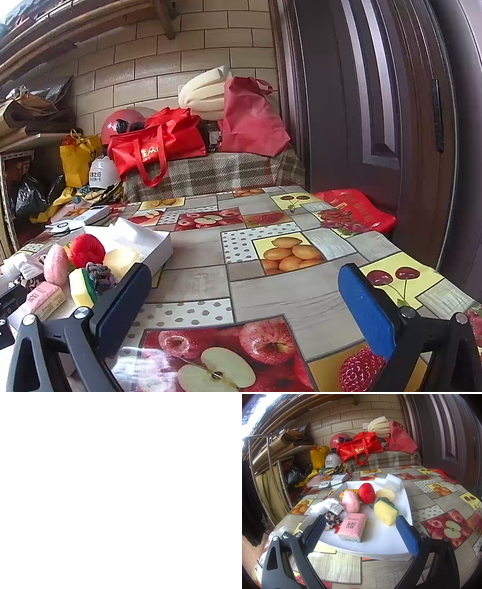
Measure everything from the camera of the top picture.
Along the camera's depth axis, how much farther is the red bag @ (356, 208) than the tray @ (160, 248)?
(1) 38.8 cm (2) 20.6 cm
1
does the dark door @ (374, 99) sit further than 160 cm away from the lens
(1) No (2) Yes
1
What is the distance between the camera and point (150, 78)?
(1) 104.3 cm (2) 54.0 cm
1
At what distance from the camera does point (171, 65) appear?
(1) 104.1 cm (2) 457.5 cm (3) 959.0 cm (4) 218.2 cm
1
